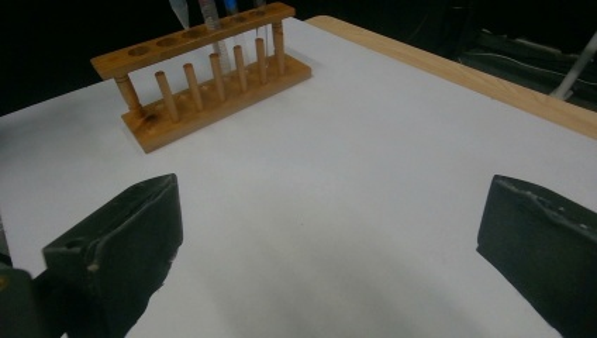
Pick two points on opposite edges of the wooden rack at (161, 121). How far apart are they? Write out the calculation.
Actual span ≈ 10.3 cm
Edges: (190, 29), (220, 118)
Span in pixels = √((220 − 190)² + (118 − 29)²) = 94 px
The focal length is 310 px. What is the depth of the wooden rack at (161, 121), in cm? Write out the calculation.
Distance = focal length × actual span / span in pixels = 310 × 10.3 / 94 = 34.0 cm
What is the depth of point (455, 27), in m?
1.476
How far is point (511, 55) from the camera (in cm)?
171.3
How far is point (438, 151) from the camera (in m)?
0.322
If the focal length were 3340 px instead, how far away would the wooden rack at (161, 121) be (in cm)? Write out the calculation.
Distance = focal length × actual span / span in pixels = 3340 × 10.3 / 94 = 366.0 cm
